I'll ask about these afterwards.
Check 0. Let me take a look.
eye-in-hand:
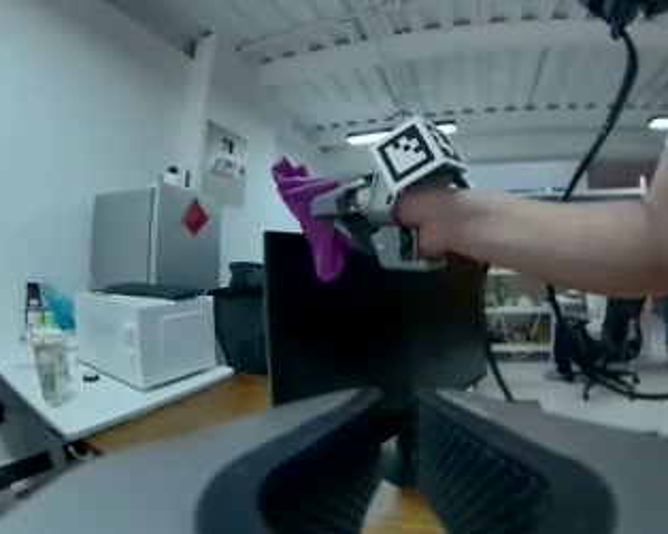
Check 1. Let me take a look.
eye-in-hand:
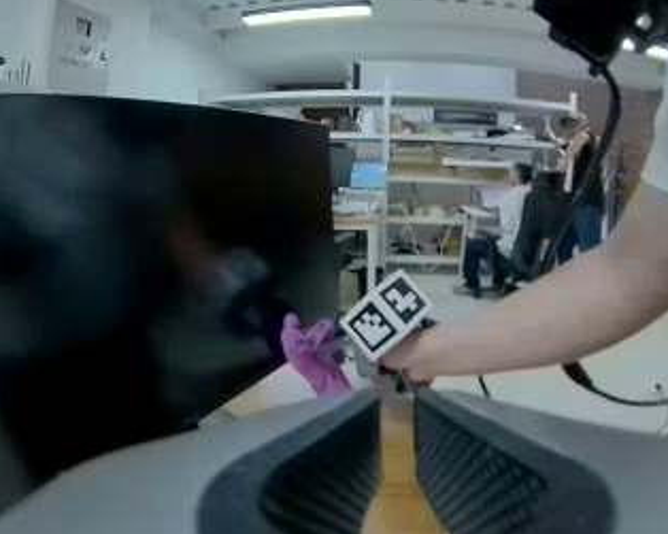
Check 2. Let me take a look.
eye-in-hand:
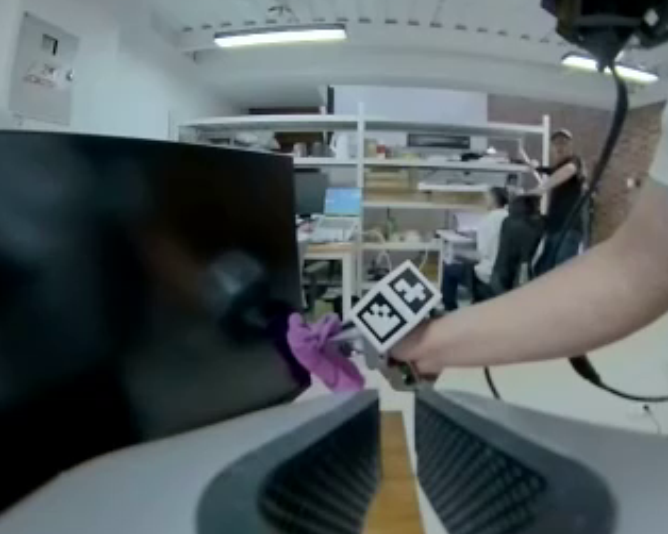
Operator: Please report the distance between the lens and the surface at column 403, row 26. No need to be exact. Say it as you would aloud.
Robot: Two hundred fifty-two centimetres.
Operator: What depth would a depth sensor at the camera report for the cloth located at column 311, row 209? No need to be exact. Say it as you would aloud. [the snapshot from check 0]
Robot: Forty centimetres.
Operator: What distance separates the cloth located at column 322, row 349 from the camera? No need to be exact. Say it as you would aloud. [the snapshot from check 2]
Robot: Forty-six centimetres.
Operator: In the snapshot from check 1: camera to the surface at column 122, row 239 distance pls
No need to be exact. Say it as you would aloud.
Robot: Twenty-seven centimetres.
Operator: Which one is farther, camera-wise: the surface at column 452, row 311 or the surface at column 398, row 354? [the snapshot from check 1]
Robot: The surface at column 452, row 311.
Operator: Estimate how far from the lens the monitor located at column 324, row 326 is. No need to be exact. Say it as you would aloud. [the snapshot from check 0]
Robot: Forty-five centimetres.
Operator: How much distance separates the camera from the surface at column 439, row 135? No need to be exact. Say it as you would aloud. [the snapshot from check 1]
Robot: Two hundred sixty-four centimetres.
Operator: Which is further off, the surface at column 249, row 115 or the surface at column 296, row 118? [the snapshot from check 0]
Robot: The surface at column 296, row 118.
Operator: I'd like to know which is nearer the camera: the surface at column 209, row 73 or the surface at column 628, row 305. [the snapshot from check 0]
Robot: The surface at column 628, row 305.
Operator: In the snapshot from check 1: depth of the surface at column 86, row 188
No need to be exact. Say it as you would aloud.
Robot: Twenty-four centimetres.
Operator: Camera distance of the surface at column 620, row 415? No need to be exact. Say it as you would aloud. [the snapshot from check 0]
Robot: One hundred fifty centimetres.
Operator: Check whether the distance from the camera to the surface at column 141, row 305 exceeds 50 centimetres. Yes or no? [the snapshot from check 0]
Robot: Yes.
